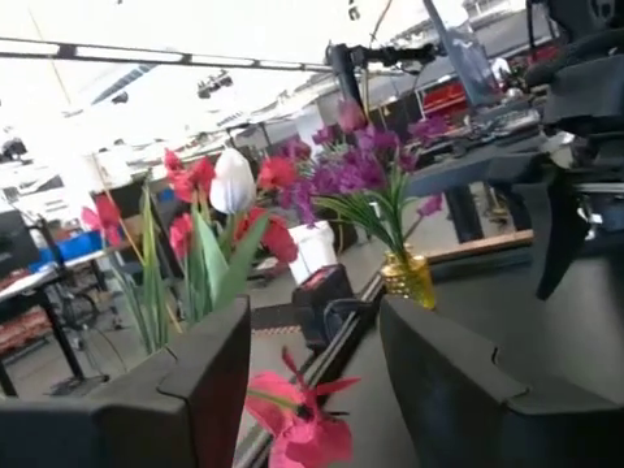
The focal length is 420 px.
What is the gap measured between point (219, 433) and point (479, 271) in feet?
2.376

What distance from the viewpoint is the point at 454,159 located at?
112.1 cm

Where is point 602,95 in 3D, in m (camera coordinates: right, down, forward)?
(0.154, -0.074, 0.235)

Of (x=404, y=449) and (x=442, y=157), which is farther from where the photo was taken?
(x=442, y=157)

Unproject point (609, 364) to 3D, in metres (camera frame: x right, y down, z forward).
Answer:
(0.276, 0.122, 0.410)

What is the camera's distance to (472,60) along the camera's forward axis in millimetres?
1100

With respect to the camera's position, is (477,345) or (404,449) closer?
(477,345)

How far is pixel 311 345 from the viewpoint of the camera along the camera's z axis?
2.546 metres

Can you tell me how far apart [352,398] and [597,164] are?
1.119 ft

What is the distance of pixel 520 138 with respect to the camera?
1.017 meters

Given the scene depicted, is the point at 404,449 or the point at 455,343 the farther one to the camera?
the point at 404,449

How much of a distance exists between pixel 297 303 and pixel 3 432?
98.70 inches

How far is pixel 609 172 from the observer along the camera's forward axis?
27.7 centimetres

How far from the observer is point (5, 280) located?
2669mm

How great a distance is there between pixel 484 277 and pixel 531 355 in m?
0.243

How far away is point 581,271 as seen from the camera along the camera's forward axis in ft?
1.986

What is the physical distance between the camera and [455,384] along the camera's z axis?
7.1 cm

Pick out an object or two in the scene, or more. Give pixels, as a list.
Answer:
- small pink bloom [302, 419]
